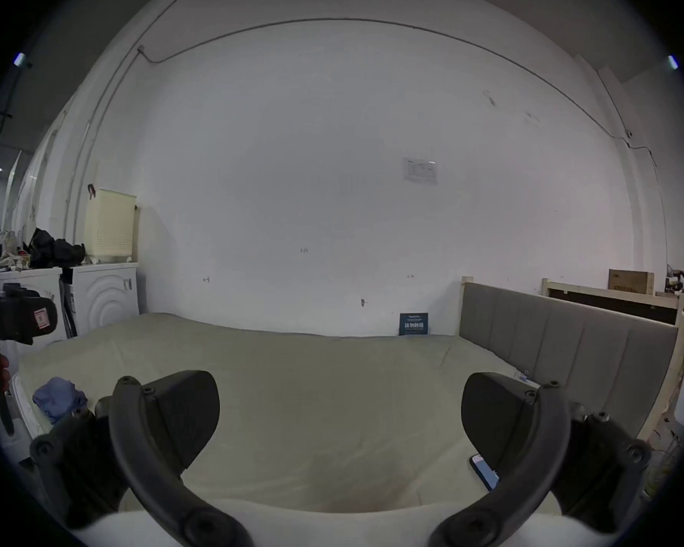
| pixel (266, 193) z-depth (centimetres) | 119 |
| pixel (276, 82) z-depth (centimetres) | 113 |
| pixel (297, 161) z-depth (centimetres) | 118 |
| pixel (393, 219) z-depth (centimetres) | 120 |
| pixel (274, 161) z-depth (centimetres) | 118 |
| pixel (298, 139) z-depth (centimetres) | 117 |
